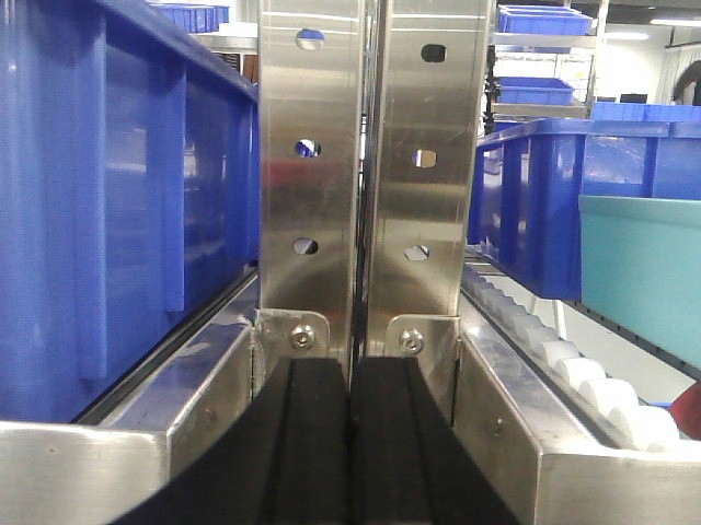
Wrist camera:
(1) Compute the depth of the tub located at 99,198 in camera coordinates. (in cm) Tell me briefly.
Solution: I'd estimate 22.2 centimetres.
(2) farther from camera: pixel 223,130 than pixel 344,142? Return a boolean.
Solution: true
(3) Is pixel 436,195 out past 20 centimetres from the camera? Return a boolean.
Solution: true
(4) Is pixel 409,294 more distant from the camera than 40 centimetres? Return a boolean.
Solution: false
